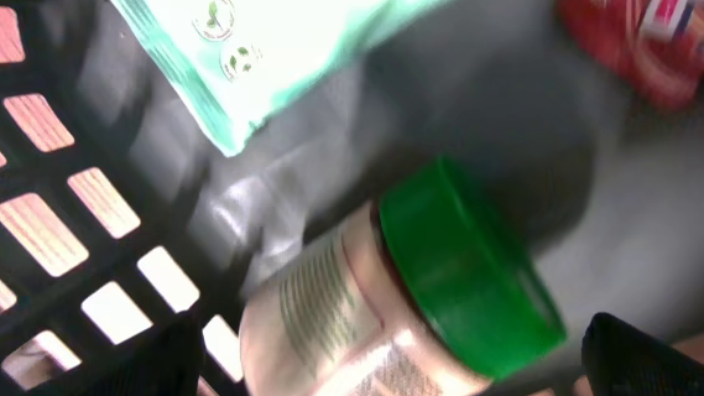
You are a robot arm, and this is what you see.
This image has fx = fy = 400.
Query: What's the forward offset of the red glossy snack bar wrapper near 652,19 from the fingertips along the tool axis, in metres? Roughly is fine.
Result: About 0.06 metres along the axis.
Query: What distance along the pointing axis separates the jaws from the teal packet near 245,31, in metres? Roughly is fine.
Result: Estimated 0.06 metres.
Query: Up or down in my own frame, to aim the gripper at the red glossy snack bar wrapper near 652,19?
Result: Move the gripper up.
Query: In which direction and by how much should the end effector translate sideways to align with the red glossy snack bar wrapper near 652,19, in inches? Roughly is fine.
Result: Just about 3 inches to the right.
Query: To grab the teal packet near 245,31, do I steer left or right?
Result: Left!
